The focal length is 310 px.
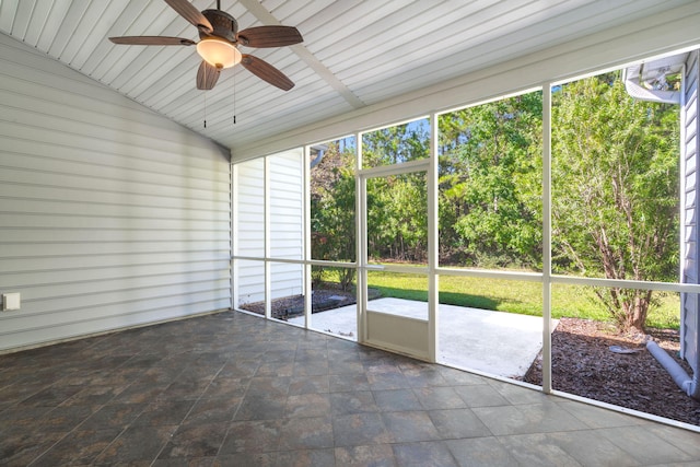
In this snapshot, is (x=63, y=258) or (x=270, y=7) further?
(x=63, y=258)

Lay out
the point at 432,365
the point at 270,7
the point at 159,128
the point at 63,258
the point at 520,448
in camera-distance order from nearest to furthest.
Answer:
the point at 520,448 → the point at 270,7 → the point at 432,365 → the point at 63,258 → the point at 159,128

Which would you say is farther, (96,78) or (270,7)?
(96,78)

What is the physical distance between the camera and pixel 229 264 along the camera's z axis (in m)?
5.79

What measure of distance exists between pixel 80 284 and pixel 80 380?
168 centimetres

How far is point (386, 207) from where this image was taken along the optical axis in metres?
3.86

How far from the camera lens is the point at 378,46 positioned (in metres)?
2.92

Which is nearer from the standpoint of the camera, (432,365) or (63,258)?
(432,365)

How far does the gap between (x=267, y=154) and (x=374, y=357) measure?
3.55 meters

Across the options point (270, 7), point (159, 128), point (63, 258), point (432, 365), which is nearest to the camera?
point (270, 7)

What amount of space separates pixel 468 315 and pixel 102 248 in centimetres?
586

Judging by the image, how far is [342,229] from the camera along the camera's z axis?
15.8 feet

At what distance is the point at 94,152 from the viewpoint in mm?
4277

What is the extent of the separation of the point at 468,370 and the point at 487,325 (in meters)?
2.21

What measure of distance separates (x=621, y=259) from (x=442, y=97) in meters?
3.37

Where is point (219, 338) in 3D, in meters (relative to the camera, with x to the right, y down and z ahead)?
(-1.74, 1.40, 4.20)

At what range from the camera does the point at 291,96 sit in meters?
3.92

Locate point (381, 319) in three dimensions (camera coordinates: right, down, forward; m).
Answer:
(0.38, 1.06, 3.86)

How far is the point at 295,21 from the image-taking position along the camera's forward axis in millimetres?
2777

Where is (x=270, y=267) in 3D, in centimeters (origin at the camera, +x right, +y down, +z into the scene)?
(-144, 62, 573)

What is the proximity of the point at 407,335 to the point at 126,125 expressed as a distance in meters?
4.86

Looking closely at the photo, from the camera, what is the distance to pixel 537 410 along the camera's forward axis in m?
2.44

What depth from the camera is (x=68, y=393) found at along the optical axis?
272cm
